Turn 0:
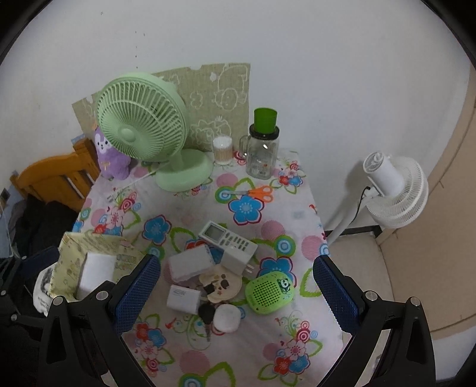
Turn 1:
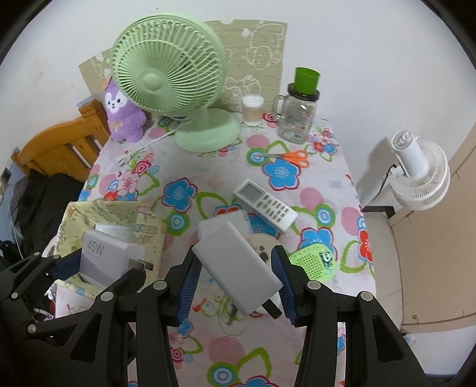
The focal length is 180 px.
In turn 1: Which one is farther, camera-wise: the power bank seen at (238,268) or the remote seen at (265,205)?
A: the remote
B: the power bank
A
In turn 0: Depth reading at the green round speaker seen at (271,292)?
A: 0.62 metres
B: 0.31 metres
B
